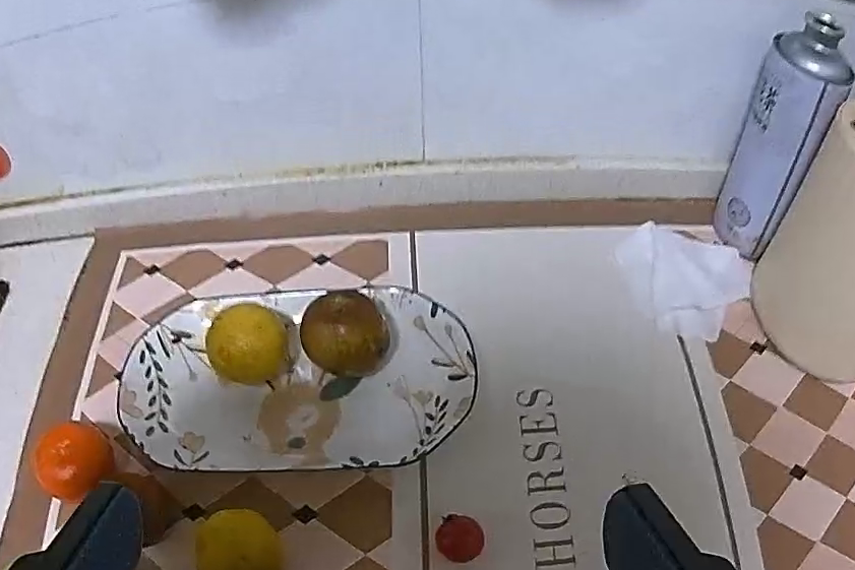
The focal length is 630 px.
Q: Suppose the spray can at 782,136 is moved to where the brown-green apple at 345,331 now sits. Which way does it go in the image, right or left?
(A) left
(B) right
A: A
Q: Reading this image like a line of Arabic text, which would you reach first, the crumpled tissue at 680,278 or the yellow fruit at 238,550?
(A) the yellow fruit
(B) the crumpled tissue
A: B
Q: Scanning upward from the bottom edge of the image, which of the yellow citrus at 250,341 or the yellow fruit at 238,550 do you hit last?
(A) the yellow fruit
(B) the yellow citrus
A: B
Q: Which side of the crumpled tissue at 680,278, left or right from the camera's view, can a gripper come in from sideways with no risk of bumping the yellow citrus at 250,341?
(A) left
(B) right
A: B
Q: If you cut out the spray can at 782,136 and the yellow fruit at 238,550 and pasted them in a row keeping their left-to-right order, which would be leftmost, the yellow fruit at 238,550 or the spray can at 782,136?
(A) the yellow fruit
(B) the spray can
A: A
